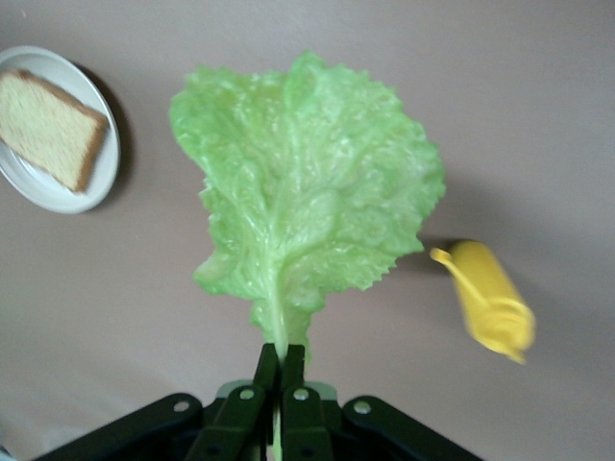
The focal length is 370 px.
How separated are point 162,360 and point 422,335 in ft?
1.301

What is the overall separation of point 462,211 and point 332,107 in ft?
0.998

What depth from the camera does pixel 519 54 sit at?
1.154 feet

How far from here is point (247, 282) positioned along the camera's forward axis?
17.4 centimetres

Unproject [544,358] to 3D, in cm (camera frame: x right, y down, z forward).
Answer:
(28.2, 15.2, 44.3)

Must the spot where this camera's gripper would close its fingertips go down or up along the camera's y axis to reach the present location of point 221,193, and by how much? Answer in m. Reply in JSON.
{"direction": "up", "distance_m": 0.077}

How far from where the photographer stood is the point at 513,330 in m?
0.283

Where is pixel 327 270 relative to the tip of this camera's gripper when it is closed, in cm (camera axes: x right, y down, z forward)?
(1.9, -4.2, 1.1)

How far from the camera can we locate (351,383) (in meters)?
0.518

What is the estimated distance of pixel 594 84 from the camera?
1.137 ft

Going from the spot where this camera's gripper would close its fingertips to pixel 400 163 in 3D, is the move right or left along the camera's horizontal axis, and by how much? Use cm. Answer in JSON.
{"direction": "right", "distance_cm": 4.8}

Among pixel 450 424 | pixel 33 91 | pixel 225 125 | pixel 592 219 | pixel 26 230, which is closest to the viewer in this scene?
pixel 225 125

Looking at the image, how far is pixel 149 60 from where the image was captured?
0.431 meters

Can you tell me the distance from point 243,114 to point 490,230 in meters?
0.343

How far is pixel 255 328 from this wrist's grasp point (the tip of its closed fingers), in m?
0.373

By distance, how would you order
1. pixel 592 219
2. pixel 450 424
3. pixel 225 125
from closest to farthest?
pixel 225 125
pixel 592 219
pixel 450 424

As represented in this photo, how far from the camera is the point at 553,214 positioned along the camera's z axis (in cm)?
39.0

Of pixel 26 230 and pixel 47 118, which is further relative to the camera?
pixel 26 230

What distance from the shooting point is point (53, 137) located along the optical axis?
0.463 metres

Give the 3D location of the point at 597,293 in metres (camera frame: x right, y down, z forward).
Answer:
(0.315, 0.067, 0.404)

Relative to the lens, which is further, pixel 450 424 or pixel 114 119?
pixel 450 424

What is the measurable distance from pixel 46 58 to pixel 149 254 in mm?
270

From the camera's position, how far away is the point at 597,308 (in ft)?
1.342

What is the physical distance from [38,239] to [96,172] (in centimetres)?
17.2

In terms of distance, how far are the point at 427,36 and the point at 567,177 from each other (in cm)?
20.1

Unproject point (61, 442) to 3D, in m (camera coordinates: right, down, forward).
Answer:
(-0.477, 0.403, 0.706)

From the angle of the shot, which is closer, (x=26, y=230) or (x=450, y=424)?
(x=450, y=424)
